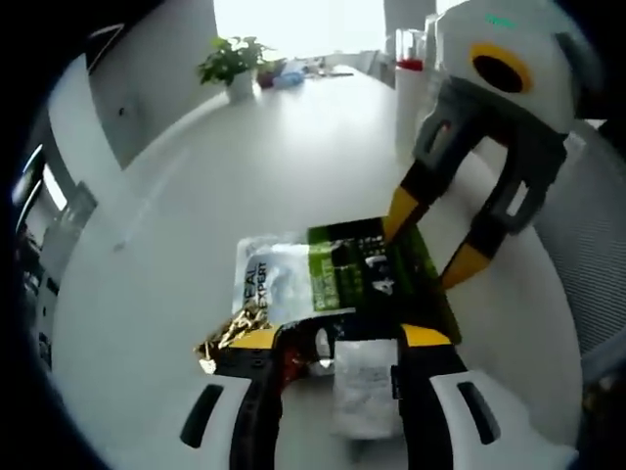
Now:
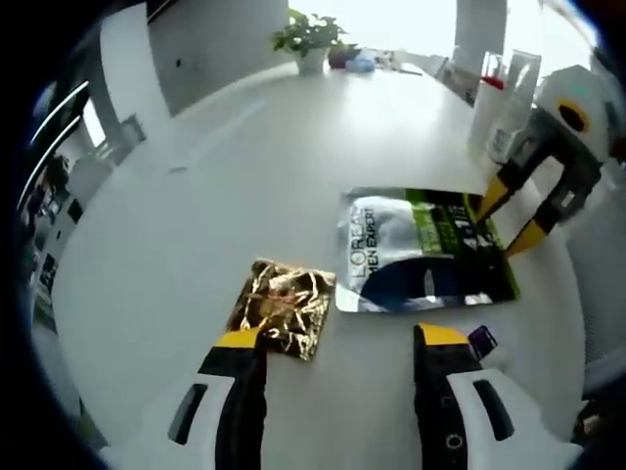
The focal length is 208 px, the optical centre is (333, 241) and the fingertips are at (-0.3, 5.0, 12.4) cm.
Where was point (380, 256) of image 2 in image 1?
[271, 320]
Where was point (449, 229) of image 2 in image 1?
[354, 273]
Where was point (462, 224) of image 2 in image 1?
[375, 261]
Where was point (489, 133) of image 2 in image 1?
[415, 128]
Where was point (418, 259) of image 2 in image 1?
[310, 320]
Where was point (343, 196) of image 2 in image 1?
[243, 250]
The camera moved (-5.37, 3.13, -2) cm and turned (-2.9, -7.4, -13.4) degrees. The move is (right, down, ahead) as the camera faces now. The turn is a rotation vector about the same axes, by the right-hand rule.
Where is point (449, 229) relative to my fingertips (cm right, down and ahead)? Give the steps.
Match in image 1: (354, 273)
Lens distortion: too large to triangulate
Depth by eye ~ 15.8 cm
Right of the camera ~ 9.9 cm
Down from the camera ~ -1.0 cm
Offset = (right, down, depth) - fingertips = (9.9, -1.0, 15.8) - (-0.3, 5.0, 12.4) = (10.2, -6.0, 3.4) cm
Between the fingers? no
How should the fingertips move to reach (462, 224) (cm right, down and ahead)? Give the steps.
Match in image 1: (375, 261)
Lens distortion: too large to triangulate
Depth by eye ~ 16.1 cm
Right of the camera ~ 11.5 cm
Down from the camera ~ -1.5 cm
Offset = (right, down, depth) - fingertips = (11.5, -1.5, 16.1) - (-0.3, 5.0, 12.4) = (11.8, -6.5, 3.7) cm
Between the fingers? no
